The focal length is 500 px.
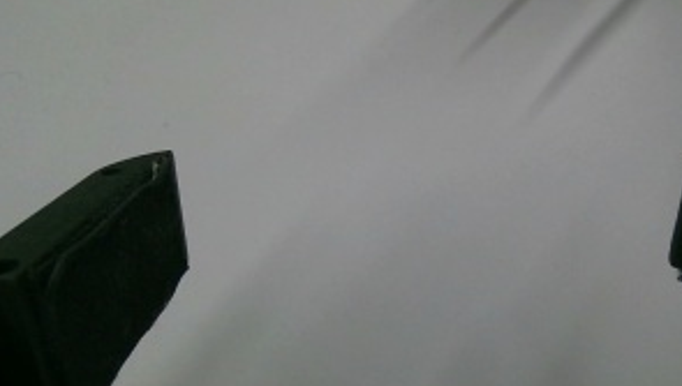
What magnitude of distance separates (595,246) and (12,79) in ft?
1.03

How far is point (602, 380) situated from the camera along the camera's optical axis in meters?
0.14

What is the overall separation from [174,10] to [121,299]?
285 millimetres

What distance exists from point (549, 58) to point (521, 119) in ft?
0.15

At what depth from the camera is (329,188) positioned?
20.5 cm

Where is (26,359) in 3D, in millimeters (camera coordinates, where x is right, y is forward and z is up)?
(-37, 65, -20)

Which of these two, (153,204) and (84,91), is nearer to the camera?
(153,204)

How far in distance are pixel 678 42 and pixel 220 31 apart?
24.4cm

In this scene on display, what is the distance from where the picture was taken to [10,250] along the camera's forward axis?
67 mm

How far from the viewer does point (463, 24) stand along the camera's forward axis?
260 millimetres

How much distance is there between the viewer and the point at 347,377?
156 mm

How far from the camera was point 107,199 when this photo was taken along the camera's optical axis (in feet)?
0.26

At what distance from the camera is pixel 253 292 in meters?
0.18

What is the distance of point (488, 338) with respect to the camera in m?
0.15

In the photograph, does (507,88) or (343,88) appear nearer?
(507,88)

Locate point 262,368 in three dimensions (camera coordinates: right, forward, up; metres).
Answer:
(-0.024, 0.164, -0.055)

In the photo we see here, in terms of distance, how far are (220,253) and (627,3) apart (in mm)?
237

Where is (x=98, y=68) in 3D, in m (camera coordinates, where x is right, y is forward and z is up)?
(-0.136, 0.294, 0.071)

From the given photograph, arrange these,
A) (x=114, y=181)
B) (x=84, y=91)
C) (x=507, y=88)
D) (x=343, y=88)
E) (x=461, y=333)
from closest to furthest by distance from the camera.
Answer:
(x=114, y=181)
(x=461, y=333)
(x=507, y=88)
(x=343, y=88)
(x=84, y=91)

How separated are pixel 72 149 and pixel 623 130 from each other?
9.81 inches

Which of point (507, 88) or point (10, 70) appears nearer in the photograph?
point (507, 88)

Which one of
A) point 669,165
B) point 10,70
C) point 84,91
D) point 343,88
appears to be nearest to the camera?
point 669,165

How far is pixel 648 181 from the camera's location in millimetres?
177
